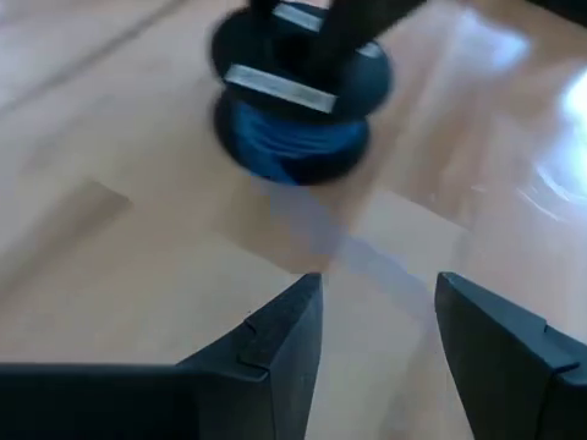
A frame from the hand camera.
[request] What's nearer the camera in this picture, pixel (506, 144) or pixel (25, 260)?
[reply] Pixel (25, 260).
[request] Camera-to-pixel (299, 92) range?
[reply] Roughly 133mm.
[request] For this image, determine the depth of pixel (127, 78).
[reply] Roughly 174mm.
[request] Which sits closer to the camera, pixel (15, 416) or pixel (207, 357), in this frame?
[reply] Pixel (15, 416).
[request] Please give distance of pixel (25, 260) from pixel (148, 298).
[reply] Roughly 38mm.
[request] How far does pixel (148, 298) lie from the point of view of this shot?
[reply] Roughly 124mm.
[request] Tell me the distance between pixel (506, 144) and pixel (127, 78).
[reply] Roughly 175mm.
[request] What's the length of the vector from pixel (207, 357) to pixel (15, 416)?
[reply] Roughly 27mm.
